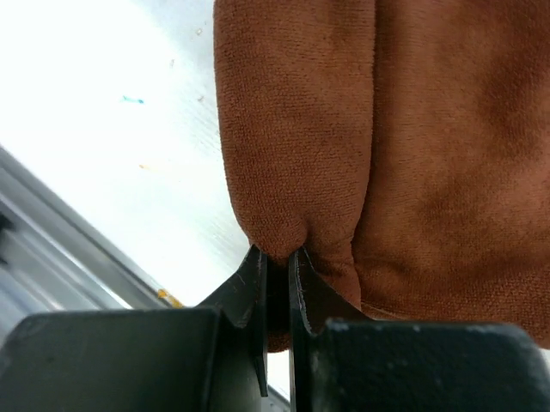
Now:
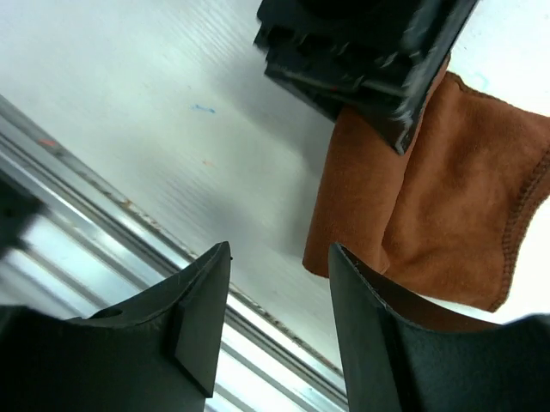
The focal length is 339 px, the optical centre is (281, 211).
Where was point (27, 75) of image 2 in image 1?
out of view
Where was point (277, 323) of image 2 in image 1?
hidden
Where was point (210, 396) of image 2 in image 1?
moved
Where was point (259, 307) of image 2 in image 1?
hidden
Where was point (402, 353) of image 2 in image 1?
on the gripper
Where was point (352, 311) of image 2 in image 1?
on the gripper
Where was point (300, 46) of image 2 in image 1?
moved
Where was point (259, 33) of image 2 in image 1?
moved
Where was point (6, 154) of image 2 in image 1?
out of view
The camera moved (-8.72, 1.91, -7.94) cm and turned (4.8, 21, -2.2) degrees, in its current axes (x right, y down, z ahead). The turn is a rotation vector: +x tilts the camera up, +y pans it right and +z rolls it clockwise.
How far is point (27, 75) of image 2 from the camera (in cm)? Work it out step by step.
Match in image 1: out of view, so can't triangulate
Depth by eye ≈ 21.7 cm
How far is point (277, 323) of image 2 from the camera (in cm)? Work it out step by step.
Match in image 1: hidden, so can't triangulate
Depth by eye ≈ 25.0 cm
